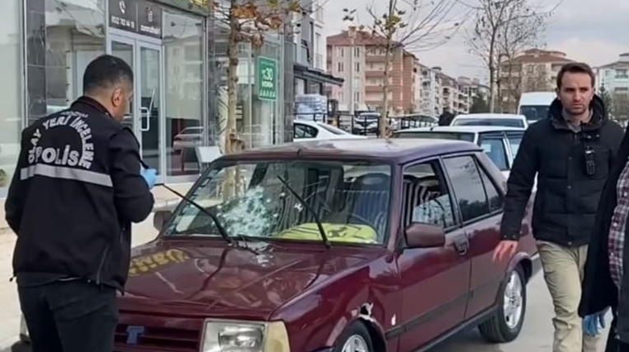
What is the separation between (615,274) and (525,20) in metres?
34.1

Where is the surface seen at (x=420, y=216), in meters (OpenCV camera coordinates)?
(0.67, 0.25, 6.01)

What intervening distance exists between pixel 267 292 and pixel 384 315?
83 centimetres

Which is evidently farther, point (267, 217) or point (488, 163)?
point (488, 163)

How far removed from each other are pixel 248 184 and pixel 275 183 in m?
0.23

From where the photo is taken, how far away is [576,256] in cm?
551

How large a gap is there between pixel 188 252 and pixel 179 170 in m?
12.2

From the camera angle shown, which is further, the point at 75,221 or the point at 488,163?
the point at 488,163

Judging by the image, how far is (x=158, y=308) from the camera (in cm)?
467

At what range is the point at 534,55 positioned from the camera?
49025mm

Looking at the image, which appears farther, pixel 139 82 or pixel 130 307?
pixel 139 82

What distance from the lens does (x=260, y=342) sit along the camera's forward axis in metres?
4.48

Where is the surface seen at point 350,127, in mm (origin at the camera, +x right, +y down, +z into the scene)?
(1550, -2081, 40916)

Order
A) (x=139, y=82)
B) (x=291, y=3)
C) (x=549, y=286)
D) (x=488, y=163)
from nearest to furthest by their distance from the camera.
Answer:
1. (x=549, y=286)
2. (x=488, y=163)
3. (x=291, y=3)
4. (x=139, y=82)

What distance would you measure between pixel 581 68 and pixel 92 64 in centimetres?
285

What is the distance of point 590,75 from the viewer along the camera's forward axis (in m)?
5.46

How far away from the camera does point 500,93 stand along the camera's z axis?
1745 inches

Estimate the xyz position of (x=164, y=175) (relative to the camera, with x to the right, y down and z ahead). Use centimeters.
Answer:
(-267, -1, 1692)

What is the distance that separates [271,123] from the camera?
72.7ft

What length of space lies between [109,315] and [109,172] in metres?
0.60

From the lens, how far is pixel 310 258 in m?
5.32

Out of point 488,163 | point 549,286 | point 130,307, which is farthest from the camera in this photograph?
point 488,163

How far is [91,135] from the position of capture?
392 cm
